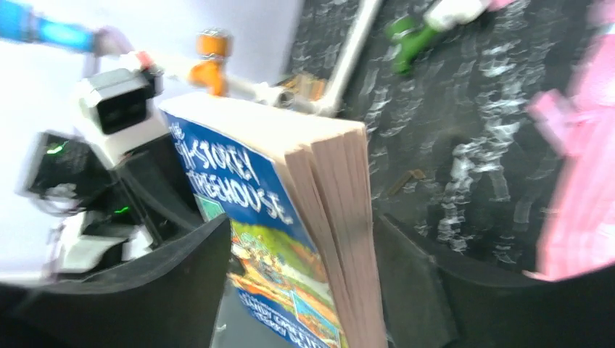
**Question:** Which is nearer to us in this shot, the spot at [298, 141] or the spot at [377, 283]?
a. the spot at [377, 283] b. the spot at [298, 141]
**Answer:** b

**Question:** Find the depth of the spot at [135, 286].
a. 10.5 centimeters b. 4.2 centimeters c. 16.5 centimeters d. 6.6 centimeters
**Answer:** d

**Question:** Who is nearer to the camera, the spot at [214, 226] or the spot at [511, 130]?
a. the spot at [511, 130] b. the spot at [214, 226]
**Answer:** b

